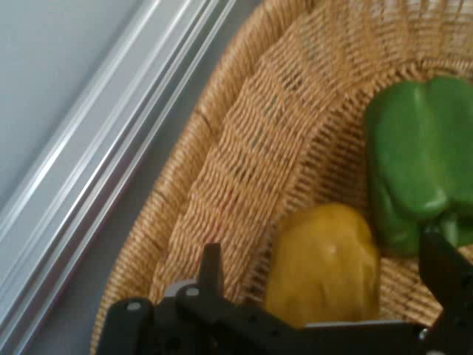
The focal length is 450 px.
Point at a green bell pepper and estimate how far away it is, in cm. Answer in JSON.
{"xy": [421, 162], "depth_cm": 20.6}
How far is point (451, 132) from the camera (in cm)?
20.9
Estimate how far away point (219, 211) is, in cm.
25.3
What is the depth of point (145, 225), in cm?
21.7
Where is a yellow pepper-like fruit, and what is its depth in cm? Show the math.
Position in the image: (325, 267)
Edge pixels: (271, 265), (380, 265)
Apparent size = 380 - 271 = 109 px
Real size: about 5.0 cm
Distance = focal length * real size / apparent size = 450 * 5.0 / 109 = 20.6 cm
